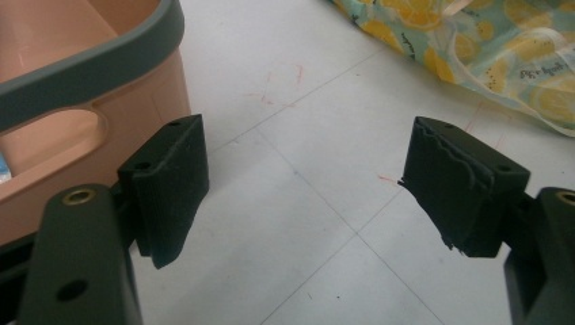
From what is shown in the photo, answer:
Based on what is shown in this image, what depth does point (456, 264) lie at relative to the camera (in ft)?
0.53

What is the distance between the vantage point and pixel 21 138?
172mm

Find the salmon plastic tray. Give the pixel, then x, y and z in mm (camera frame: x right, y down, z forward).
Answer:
(83, 75), at (-66, -28, 94)

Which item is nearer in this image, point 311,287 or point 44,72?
point 44,72

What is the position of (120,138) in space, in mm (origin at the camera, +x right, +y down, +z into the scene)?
(-71, -10, 124)

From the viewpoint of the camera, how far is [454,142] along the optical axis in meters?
0.09

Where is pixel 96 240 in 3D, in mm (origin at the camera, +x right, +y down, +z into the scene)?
(-39, 16, 60)

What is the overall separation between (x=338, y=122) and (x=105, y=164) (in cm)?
14.1

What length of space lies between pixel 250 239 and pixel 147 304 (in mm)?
56

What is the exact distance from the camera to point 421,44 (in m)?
0.22

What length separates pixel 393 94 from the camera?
0.23 m

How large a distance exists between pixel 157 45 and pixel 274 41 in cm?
15.2

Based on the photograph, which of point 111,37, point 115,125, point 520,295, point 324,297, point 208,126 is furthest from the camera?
point 111,37

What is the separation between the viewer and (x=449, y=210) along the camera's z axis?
86 mm

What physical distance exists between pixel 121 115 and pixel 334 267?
0.403ft

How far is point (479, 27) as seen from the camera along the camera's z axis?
0.664 ft

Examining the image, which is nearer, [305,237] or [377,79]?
[305,237]

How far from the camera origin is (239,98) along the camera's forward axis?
8.16 inches
